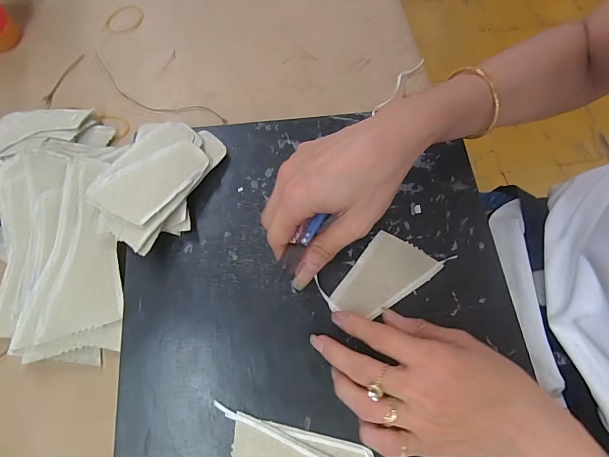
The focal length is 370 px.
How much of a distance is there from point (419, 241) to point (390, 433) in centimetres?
14.9

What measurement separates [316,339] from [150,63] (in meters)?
0.34

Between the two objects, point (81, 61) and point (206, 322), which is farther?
point (81, 61)

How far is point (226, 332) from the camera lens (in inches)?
11.15

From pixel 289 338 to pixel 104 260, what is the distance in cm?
16.6

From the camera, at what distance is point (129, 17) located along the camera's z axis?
421 millimetres

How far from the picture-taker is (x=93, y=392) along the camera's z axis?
28.4 cm

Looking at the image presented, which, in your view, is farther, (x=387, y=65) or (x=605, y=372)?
(x=387, y=65)

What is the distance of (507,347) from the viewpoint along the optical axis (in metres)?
0.28

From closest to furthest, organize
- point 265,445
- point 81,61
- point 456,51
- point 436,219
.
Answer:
point 265,445
point 436,219
point 81,61
point 456,51

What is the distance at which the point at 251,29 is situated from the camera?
424 millimetres

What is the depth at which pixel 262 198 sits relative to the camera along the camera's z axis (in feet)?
1.05

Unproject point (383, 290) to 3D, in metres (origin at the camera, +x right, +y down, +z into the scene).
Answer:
(0.063, 0.050, 0.294)

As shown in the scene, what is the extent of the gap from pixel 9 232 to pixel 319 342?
0.28 metres

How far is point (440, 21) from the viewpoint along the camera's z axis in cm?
140.8

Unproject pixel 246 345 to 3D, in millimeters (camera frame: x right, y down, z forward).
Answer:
(-44, 89, 280)

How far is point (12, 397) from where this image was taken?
28.2 centimetres

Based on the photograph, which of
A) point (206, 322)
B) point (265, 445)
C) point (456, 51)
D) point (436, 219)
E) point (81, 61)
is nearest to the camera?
point (265, 445)

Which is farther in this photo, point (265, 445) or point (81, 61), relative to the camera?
point (81, 61)

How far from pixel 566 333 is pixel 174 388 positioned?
0.30 metres

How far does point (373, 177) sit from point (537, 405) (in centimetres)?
17.0

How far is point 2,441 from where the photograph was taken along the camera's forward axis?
0.27m

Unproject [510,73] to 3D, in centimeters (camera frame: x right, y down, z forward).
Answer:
(15.4, -11.6, 27.7)
